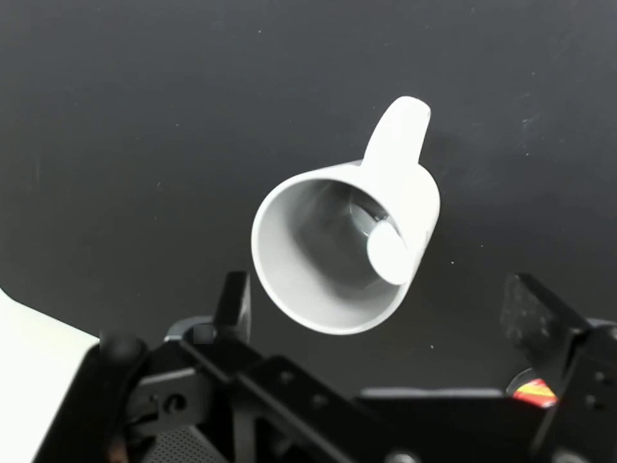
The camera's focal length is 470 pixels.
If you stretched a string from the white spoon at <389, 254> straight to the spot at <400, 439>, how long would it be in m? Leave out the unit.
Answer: 0.155
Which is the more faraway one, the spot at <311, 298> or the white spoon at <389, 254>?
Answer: spot at <311, 298>
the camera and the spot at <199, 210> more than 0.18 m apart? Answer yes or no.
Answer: Yes
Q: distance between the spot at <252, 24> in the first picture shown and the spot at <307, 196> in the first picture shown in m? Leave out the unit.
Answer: 0.165
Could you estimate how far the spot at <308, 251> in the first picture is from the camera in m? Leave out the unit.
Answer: 0.290
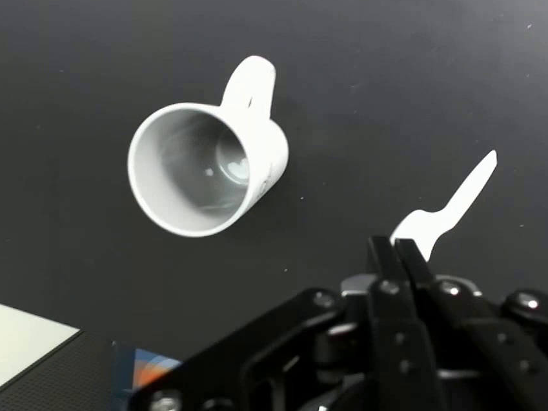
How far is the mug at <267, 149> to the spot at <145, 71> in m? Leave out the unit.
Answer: 0.171
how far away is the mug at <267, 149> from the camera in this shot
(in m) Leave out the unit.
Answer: 0.332
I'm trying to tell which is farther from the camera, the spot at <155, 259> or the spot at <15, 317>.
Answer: spot at <15, 317>
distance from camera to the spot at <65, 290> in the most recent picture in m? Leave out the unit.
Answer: 0.507
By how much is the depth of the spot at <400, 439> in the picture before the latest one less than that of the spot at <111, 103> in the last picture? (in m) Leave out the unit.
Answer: 0.377
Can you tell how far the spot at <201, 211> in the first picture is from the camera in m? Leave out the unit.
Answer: 0.421
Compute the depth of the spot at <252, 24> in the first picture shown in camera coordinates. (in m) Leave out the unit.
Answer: 0.355
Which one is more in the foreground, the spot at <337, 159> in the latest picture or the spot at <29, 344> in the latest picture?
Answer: spot at <337, 159> in the latest picture
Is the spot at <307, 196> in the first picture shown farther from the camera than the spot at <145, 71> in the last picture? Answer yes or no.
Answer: No
